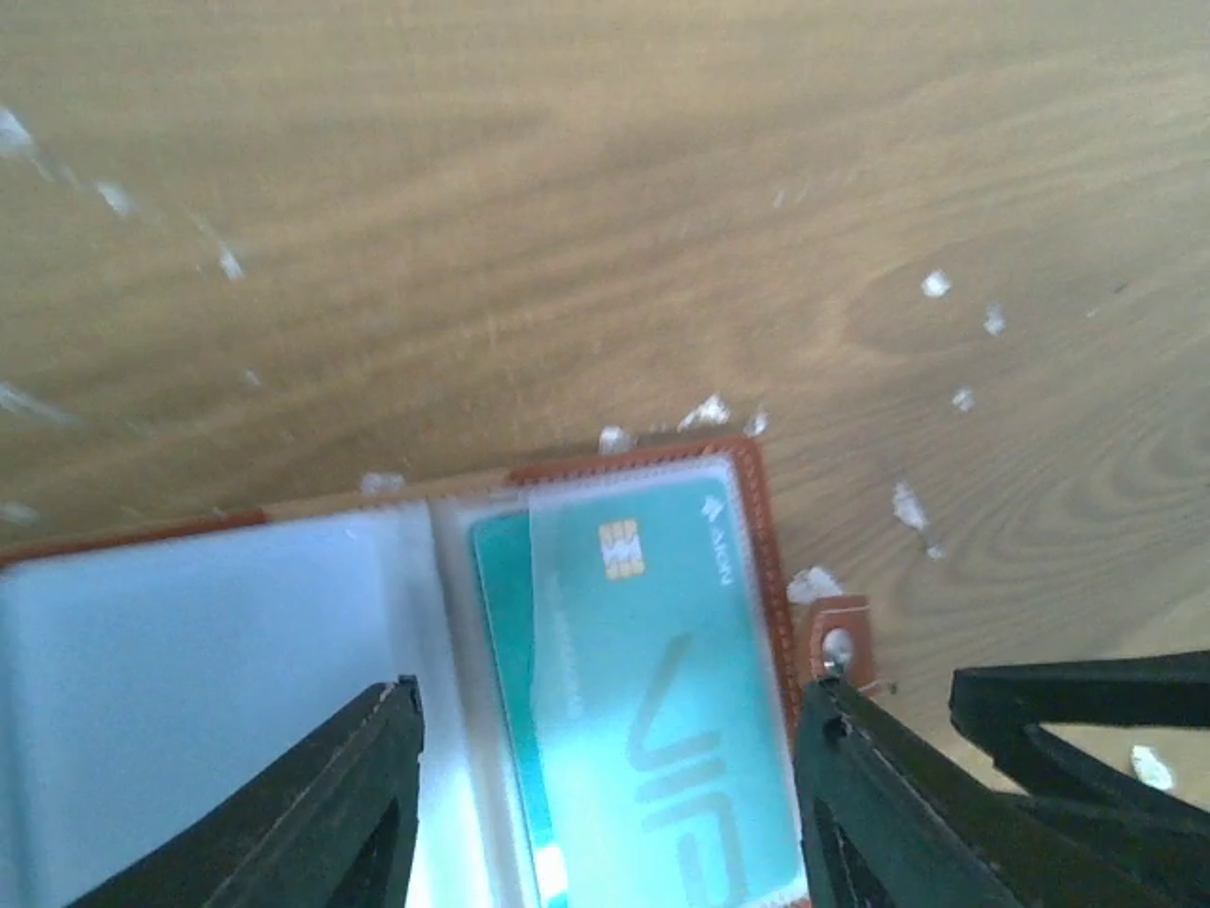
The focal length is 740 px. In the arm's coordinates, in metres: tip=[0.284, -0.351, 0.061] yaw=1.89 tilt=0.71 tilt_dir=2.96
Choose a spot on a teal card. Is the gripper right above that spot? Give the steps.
Teal card: at (619, 596)
Where the gripper would land: (515, 685)
Error right in the picture: about 0.020 m
Error up in the picture: about 0.016 m
Picture right, in the arm's axes = (cos(yaw), sin(yaw)) = (cos(1.89), sin(1.89)) = (-0.314, 0.949)
Picture up, in the arm's axes = (-sin(yaw), cos(yaw)) = (-0.949, -0.314)
Move = error right * picture right + error up * picture up = 0.020 * (-0.314, 0.949) + 0.016 * (-0.949, -0.314) = (-0.021, 0.014) m
Goal = tip + move = (0.284, -0.351) + (-0.021, 0.014) = (0.263, -0.337) m
Distance to move = sqrt((-0.021)^2 + 0.014^2) = 0.025 m
Lined up (within 0.02 m)? 0.025 >= 0.02, so no
